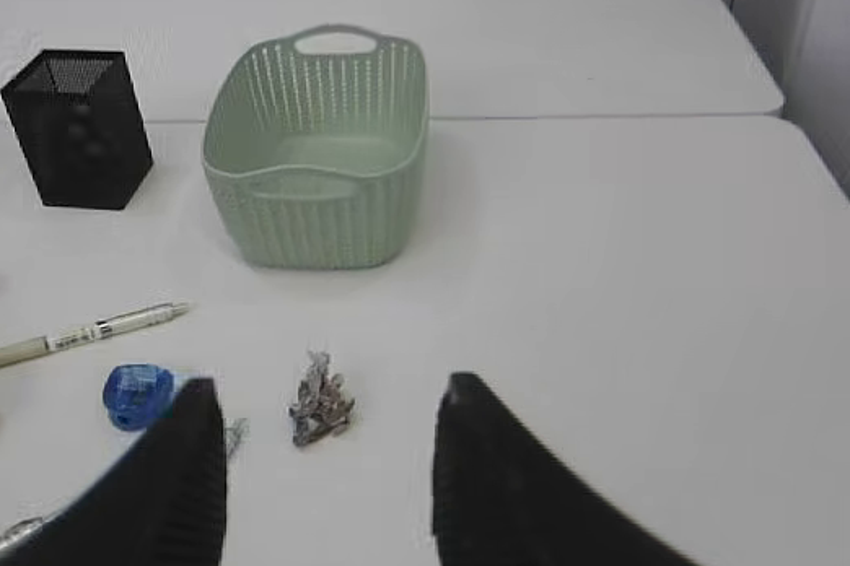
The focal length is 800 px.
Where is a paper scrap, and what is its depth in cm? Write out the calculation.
Location: (321, 402)
Opposite edges: (321, 353), (321, 438)
Span in the image = 438 − 353 = 85 px
Physical span ≈ 4.8 cm
Distance from the camera = focal length × physical span / span in the image = 800 × 4.8 / 85 = 45.2 cm
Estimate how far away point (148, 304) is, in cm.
56.1
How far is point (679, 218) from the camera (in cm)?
58.3
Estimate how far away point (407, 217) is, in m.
0.554
